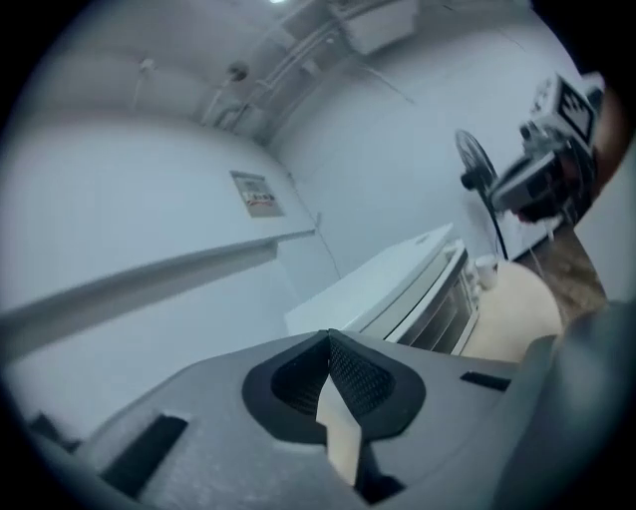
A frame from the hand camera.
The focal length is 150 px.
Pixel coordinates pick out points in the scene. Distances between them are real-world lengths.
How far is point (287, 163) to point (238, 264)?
162.4 centimetres
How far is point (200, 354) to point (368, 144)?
227.8 centimetres
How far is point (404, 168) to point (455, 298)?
155.7 centimetres
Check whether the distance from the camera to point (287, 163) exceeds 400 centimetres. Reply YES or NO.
NO
